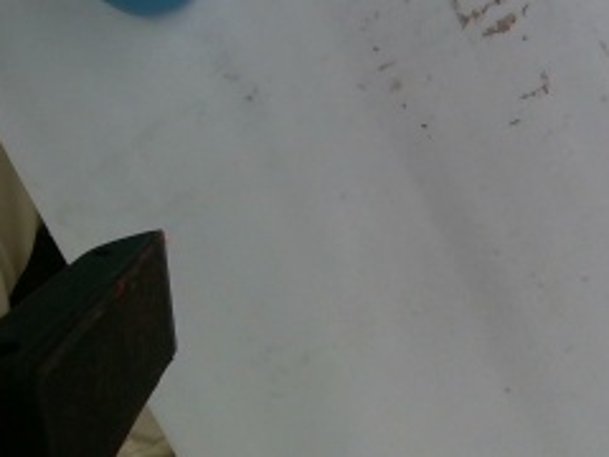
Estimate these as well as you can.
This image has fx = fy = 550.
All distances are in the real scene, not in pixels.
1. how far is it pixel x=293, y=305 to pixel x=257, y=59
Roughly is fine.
Somewhere around 13 centimetres.
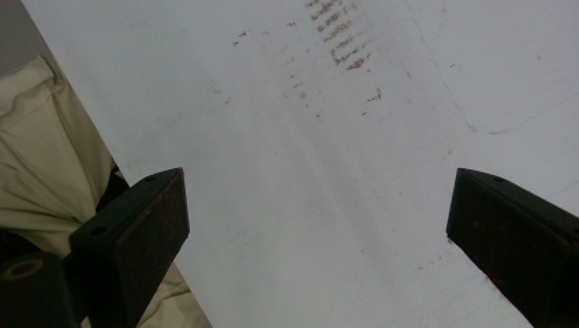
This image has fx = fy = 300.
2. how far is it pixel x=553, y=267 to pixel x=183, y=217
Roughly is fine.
Somewhere around 9 centimetres.
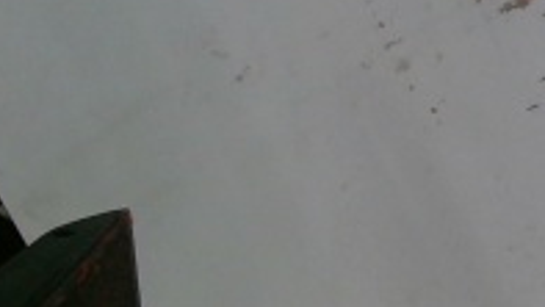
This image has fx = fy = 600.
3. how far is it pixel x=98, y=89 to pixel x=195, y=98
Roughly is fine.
Somewhere around 5 centimetres.
